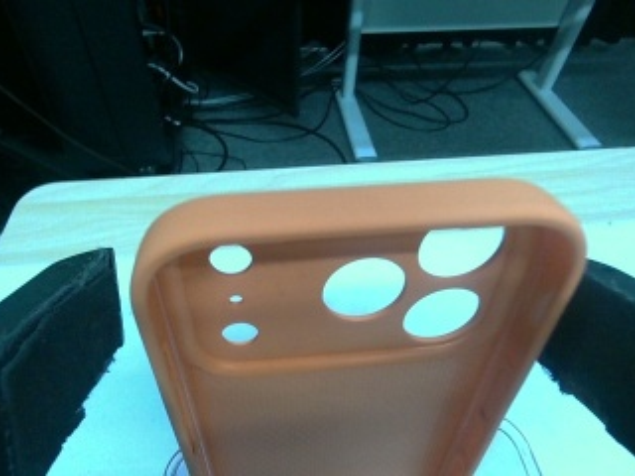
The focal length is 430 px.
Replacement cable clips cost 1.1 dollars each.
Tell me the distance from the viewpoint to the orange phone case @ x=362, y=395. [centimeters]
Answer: 10.4 cm.
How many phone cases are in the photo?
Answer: There is one phone case.
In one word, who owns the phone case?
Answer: Unknown
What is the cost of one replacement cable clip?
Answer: Each replacement cable clip costs 1.1 dollars.
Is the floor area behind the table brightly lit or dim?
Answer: Dim and shadowy
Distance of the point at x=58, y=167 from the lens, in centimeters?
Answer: 110.3 cm.
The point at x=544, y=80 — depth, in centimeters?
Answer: 160.4 cm.
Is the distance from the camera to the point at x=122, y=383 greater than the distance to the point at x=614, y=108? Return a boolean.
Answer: False
